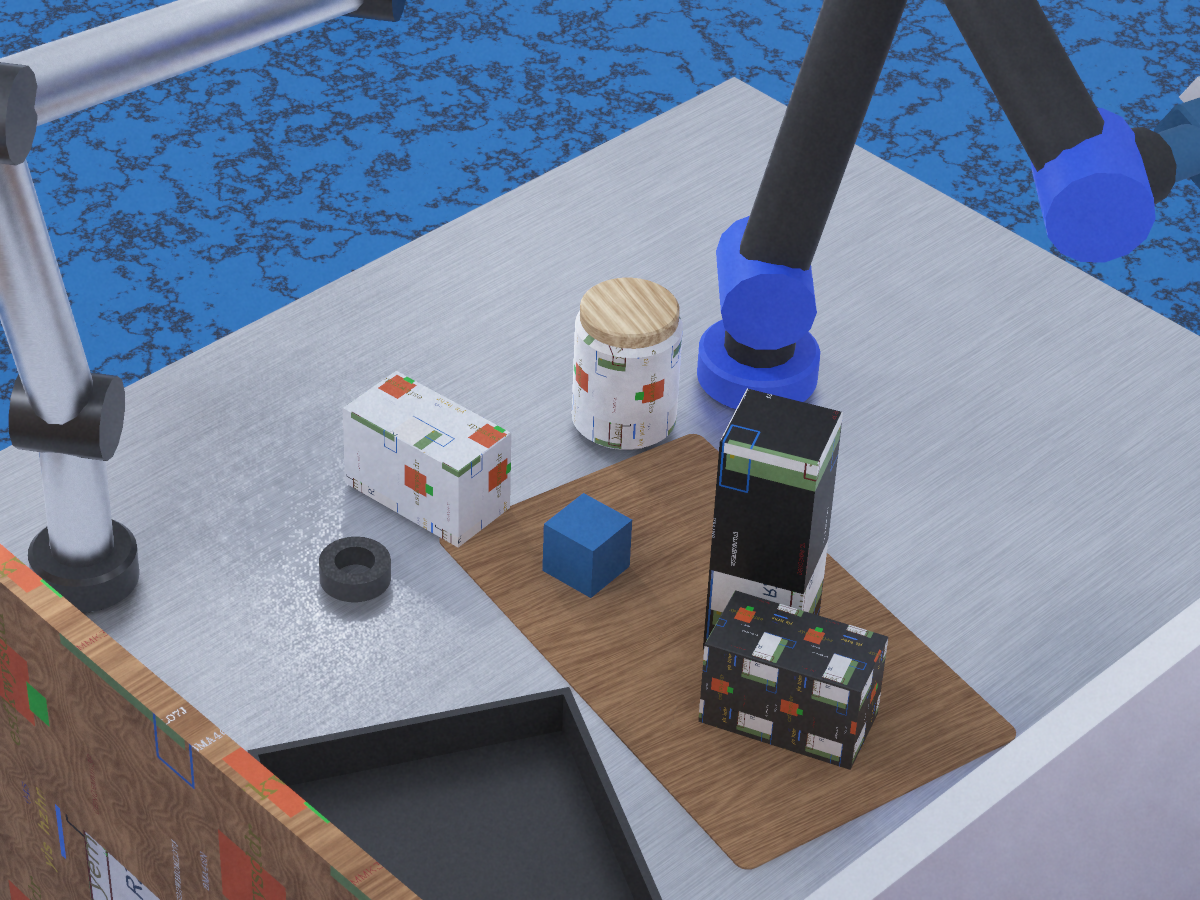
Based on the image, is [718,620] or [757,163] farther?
[757,163]

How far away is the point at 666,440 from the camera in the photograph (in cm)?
236.4

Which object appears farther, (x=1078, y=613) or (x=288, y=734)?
(x=1078, y=613)

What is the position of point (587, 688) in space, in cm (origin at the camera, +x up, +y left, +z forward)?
(-18.1, 0.9, 212.8)

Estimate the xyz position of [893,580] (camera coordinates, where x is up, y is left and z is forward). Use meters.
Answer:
(-0.104, -0.234, 2.238)

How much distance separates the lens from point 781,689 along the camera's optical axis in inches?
80.69

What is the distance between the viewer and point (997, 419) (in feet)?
7.881

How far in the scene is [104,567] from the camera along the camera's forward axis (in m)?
2.165

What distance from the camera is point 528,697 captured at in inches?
81.22

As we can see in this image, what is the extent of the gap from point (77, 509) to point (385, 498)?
10.55 inches

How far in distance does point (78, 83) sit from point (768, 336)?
0.711m

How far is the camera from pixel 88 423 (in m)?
2.063

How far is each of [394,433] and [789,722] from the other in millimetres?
405

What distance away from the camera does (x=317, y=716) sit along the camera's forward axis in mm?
2098

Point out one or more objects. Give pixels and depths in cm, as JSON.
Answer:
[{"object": "block", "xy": [587, 545], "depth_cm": 218.0}]

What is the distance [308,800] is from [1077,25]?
2979mm

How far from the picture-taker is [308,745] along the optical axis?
201.8 centimetres

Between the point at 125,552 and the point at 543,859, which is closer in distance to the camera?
the point at 543,859
